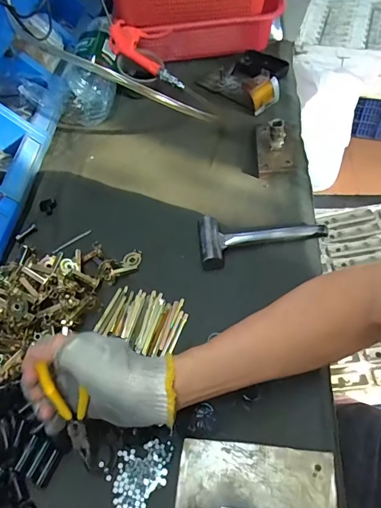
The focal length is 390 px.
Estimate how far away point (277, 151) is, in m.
0.621
